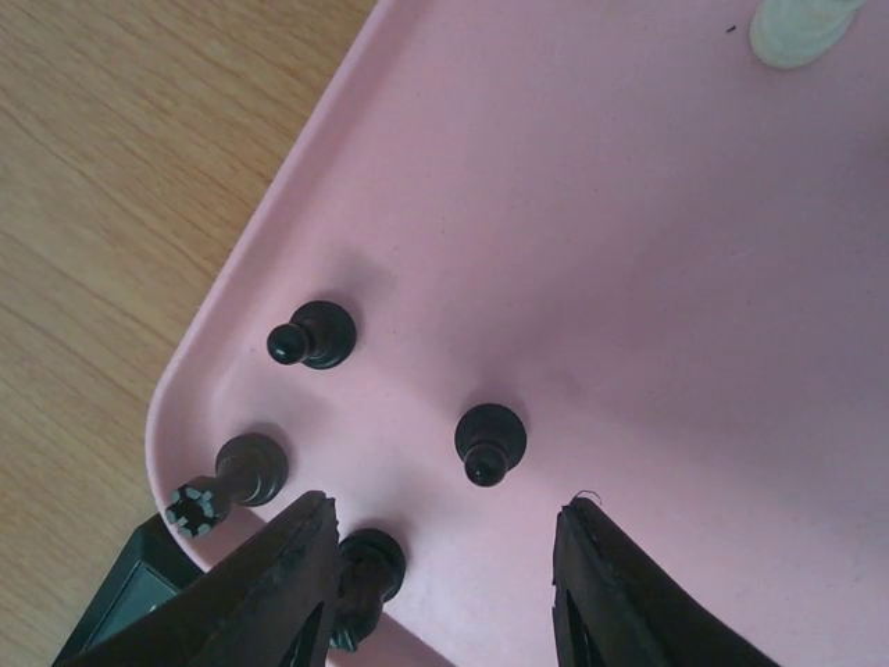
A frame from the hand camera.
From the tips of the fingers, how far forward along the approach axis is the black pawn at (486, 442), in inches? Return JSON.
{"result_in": 0.6}
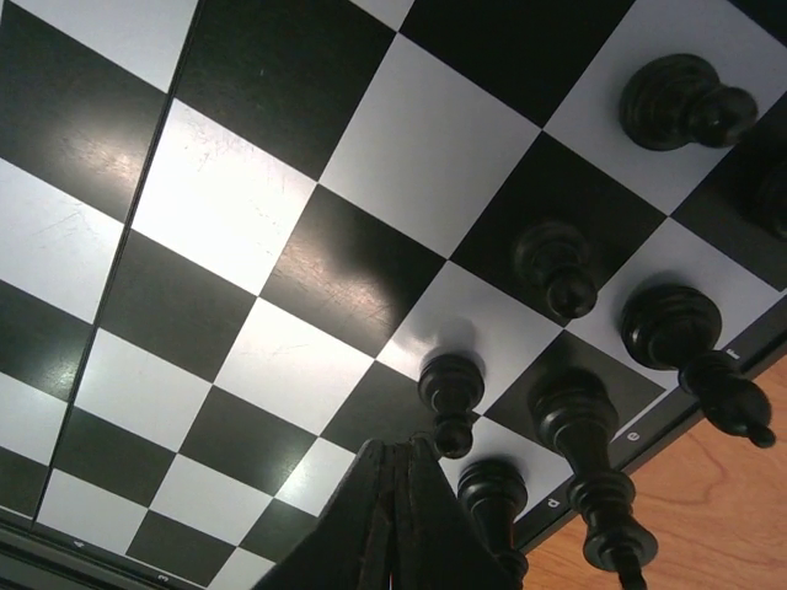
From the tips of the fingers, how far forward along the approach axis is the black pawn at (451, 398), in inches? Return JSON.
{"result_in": 0.7}
